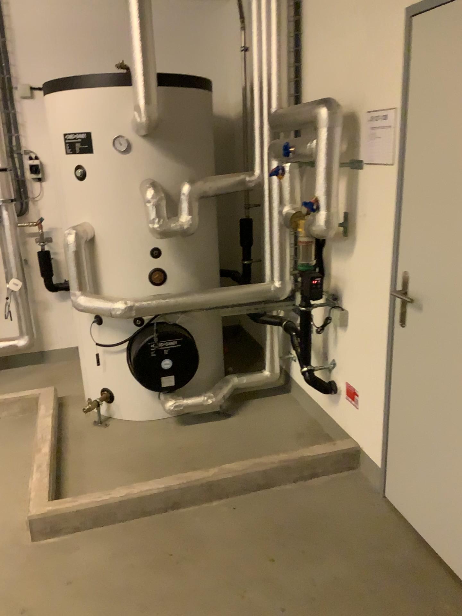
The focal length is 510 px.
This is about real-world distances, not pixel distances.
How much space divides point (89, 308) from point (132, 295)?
0.81 feet

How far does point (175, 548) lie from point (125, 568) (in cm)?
21

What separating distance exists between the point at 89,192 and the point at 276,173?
3.38ft

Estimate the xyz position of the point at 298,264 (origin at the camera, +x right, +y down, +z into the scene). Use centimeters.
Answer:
(35, -19, 261)

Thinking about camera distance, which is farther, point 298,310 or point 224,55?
point 224,55

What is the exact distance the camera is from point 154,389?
3029mm

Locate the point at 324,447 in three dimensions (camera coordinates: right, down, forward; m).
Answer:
(0.48, 0.74, 2.58)

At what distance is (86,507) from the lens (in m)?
2.23

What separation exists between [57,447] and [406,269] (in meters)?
1.92

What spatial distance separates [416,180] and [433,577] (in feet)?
4.90

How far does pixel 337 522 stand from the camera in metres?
2.23

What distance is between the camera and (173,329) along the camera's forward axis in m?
2.97

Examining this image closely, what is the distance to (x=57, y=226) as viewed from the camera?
3088mm

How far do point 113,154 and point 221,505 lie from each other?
1850mm

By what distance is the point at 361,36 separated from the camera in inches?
86.2

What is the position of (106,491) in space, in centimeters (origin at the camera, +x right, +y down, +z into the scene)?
(-57, 87, 235)

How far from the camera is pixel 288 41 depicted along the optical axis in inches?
101

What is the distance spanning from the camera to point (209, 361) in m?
3.27

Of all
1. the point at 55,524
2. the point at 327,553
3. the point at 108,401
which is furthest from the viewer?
the point at 108,401

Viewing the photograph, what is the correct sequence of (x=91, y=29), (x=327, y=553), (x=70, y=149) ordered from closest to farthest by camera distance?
(x=327, y=553) < (x=70, y=149) < (x=91, y=29)

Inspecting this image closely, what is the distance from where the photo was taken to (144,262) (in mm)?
2869

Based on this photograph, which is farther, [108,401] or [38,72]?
[38,72]

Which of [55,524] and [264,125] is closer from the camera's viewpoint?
[55,524]
